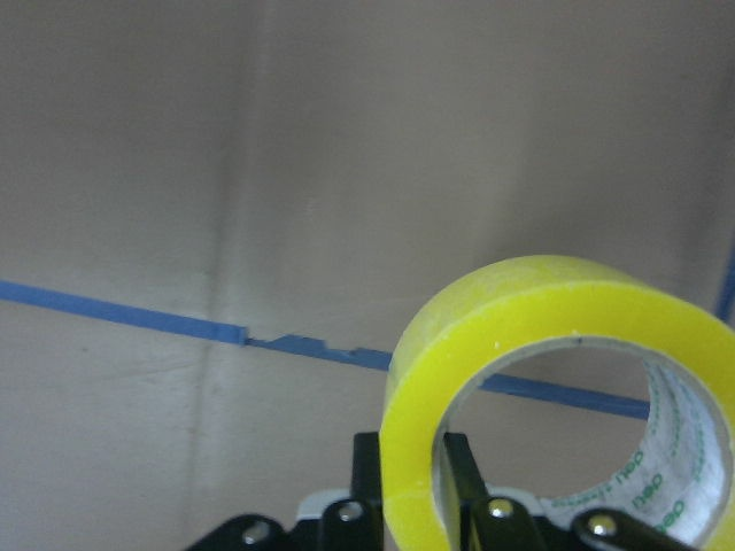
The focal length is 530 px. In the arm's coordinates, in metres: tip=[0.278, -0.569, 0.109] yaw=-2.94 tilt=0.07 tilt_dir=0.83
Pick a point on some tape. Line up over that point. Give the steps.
Tape: at (517, 309)
Going straight down, the gripper lands at: (410, 471)
Error right in the picture ~ 0.027 m
Error up in the picture ~ 0.053 m
Picture right, in the arm's axes = (cos(yaw), sin(yaw)) = (cos(-2.94), sin(-2.94)) = (-0.980, -0.200)
Picture up, in the arm's axes = (-sin(yaw), cos(yaw)) = (0.200, -0.980)
Move = error right * picture right + error up * picture up = 0.027 * (-0.980, -0.200) + 0.053 * (0.200, -0.980) = (-0.016, -0.057) m
Goal = tip + move = (0.278, -0.569) + (-0.016, -0.057) = (0.262, -0.626) m
Length of the move = sqrt((-0.016)**2 + (-0.057)**2) = 0.059 m
Lined up before the move (within 0.02 m)? 0.059 >= 0.02, so no
